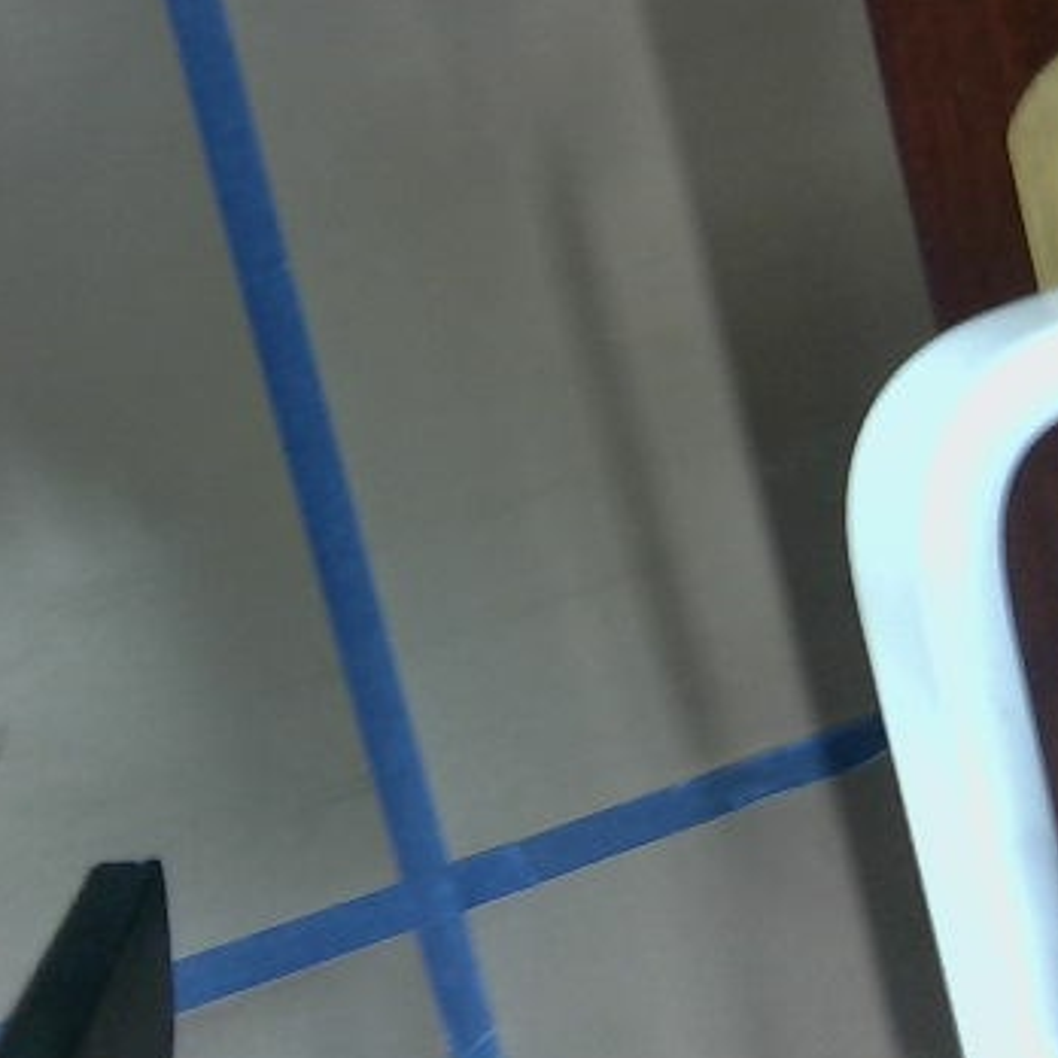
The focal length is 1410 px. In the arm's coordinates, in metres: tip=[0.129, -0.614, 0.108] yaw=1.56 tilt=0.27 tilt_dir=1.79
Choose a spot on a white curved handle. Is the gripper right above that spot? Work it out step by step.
White curved handle: pixel (947, 436)
Going straight down, the gripper lands at: (397, 657)
Offset right in the picture ≈ 0.025 m
Offset up in the picture ≈ 0.052 m
Picture right, in the arm's axes = (cos(yaw), sin(yaw)) = (cos(1.56), sin(1.56)) = (0.011, 1.000)
Picture up, in the arm's axes = (-sin(yaw), cos(yaw)) = (-1.000, 0.011)
Move = offset right * picture right + offset up * picture up = 0.025 * (0.011, 1.000) + 0.052 * (-1.000, 0.011) = (-0.052, 0.026) m
New position = tip + move = (0.129, -0.614) + (-0.052, 0.026) = (0.077, -0.588) m
Length of the move = sqrt((-0.052)^2 + 0.026^2) = 0.058 m
Lined up (within 0.02 m)? 0.058 >= 0.02, so no
